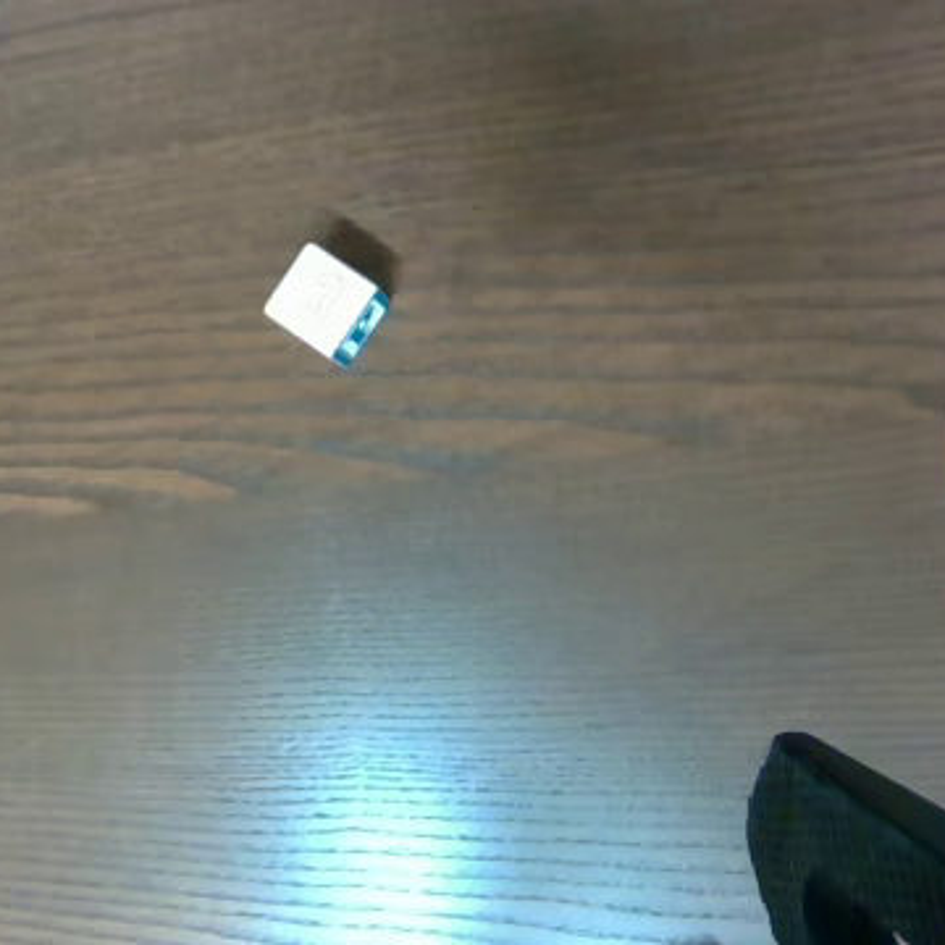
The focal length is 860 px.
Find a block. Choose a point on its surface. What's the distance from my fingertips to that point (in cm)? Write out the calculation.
Where the fingertips would meet: at (344, 775), depth ≈ 9.5 cm
Block: at (326, 303), depth ≈ 29.7 cm
Ahead = object depth − fingertip depth = 29.7 − 9.5 = 20.2 cm
Right of the fingertips ≈ -0.8 cm
Down from the fingertips ≈ -9.3 cm
Straight-line distance = √(ahead² + right² + down²) = √(20.2² + (-0.8)² + (-9.3)²) = 22.3 cm
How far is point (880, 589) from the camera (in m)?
0.287
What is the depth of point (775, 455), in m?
0.294
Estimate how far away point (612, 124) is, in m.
0.306
